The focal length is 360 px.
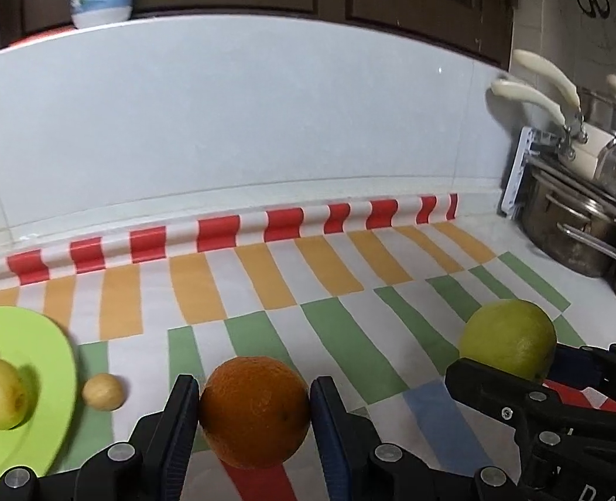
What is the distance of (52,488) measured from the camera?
5.1 centimetres

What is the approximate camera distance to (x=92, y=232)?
0.32m

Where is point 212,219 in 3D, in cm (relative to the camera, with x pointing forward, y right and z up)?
(36.4, -9.9, 3.3)

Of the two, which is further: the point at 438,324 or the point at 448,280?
the point at 448,280

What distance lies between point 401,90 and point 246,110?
19.8 centimetres

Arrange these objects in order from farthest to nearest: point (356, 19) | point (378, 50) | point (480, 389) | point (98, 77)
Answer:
point (356, 19), point (378, 50), point (98, 77), point (480, 389)

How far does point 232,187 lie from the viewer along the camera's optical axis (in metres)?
0.38

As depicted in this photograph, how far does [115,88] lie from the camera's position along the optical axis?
276 millimetres

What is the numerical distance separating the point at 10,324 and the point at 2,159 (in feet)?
0.54

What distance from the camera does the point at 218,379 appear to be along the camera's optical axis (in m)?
0.11

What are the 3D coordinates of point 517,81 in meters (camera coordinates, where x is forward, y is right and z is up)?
(0.463, 0.345, 0.277)

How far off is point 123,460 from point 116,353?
0.22 m

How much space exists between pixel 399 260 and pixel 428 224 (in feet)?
0.41

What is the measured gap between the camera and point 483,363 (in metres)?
0.14

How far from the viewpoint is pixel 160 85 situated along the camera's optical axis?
0.29 meters

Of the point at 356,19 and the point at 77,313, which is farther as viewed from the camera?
the point at 356,19

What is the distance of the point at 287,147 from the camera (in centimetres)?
38.8

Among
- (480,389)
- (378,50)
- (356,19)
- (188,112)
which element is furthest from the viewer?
(356,19)

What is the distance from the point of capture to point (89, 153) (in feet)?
0.97

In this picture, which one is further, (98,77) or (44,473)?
(98,77)

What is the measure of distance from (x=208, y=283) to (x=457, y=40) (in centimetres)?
52.7

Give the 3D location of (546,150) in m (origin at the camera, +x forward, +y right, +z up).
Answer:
(0.508, 0.418, 0.182)

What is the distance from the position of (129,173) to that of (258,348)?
21.6 centimetres
